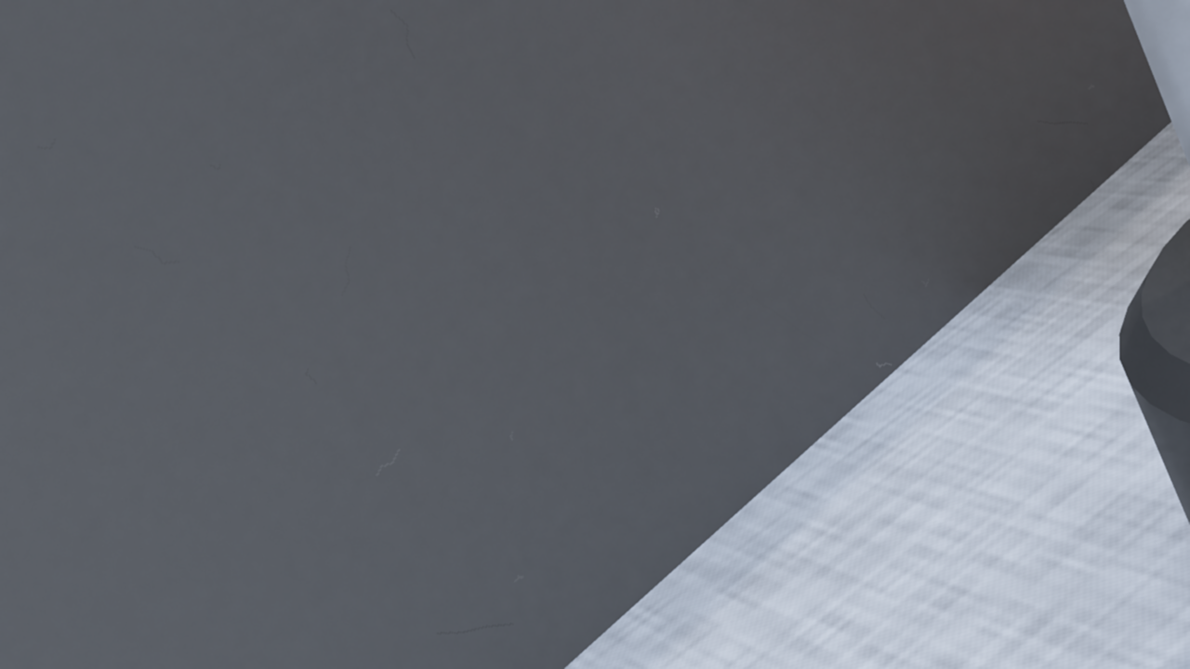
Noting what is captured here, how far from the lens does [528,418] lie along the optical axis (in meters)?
0.28

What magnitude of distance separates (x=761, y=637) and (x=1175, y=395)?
0.260 feet

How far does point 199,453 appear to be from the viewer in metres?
0.25

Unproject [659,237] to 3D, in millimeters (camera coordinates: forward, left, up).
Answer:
(293, -9, 14)

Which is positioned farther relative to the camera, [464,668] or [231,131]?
[464,668]

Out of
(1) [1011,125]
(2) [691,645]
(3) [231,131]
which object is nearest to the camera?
(3) [231,131]

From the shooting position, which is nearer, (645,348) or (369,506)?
(369,506)

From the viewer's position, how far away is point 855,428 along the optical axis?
309 mm

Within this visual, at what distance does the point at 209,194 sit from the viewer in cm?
25.2

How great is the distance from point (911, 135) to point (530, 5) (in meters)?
0.07

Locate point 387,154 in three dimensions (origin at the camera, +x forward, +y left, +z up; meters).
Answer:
(0.267, 0.027, 0.024)

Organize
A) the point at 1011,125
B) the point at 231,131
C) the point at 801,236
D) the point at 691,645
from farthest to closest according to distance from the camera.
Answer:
the point at 1011,125 → the point at 801,236 → the point at 691,645 → the point at 231,131

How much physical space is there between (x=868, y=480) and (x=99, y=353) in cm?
11.2

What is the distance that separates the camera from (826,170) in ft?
1.02

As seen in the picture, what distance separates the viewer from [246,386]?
0.26m

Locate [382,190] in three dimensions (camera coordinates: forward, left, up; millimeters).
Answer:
(266, 28, 19)

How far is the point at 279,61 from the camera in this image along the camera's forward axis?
0.844 ft

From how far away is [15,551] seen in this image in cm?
24.0

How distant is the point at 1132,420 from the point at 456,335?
0.302 ft

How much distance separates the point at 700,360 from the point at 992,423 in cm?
4.3

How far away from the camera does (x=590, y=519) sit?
0.29 metres

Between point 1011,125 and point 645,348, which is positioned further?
point 1011,125

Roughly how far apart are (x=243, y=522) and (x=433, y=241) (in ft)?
0.15
